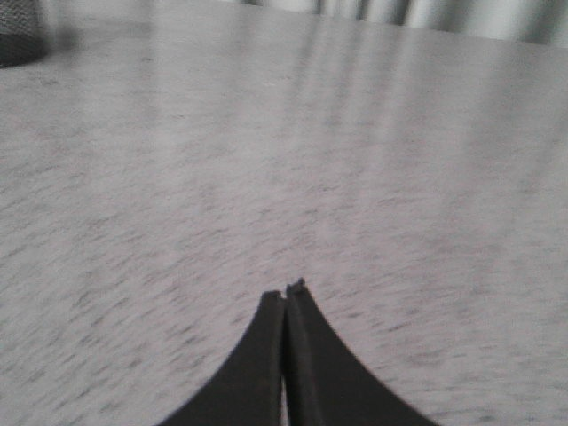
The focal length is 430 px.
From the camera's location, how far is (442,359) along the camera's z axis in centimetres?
16.3

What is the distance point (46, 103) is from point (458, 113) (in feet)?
1.022

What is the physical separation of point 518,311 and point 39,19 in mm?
401

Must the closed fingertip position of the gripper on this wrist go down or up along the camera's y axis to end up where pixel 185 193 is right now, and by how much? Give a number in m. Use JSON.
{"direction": "up", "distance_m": 0.038}

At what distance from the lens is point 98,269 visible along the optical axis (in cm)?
18.2

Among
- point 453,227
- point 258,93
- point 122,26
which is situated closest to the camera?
point 453,227

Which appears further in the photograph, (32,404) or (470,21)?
(470,21)

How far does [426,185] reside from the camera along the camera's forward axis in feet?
0.861

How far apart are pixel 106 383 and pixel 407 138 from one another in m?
0.245

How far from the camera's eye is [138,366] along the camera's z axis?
15.0cm

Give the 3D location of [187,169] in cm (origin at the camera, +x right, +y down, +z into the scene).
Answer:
(-5.8, -2.0, 25.1)

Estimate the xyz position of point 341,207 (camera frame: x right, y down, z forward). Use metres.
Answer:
(0.029, 0.002, 0.235)

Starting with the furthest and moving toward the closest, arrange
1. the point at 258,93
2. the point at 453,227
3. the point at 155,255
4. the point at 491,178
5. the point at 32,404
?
the point at 258,93
the point at 491,178
the point at 453,227
the point at 155,255
the point at 32,404

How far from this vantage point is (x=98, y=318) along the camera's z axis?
6.44 inches

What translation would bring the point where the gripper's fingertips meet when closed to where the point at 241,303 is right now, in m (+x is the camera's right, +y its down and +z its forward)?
(-0.019, 0.008, 0.058)

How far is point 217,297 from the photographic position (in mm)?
176

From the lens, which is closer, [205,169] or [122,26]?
[205,169]

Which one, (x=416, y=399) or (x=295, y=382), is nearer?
(x=295, y=382)

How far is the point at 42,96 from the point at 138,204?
154 mm

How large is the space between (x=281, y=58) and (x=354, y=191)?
23.3 centimetres

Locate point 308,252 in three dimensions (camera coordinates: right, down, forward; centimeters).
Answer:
(1.0, 2.3, 20.4)

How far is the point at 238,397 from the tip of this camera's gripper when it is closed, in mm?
50

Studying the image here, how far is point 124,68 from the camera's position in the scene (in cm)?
36.7

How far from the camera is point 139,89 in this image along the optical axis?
0.338 meters

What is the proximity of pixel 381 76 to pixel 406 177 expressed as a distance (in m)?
0.183

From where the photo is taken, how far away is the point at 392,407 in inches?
2.50

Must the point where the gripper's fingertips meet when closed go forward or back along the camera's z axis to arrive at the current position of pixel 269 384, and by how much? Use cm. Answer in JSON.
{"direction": "back", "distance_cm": 4.6}
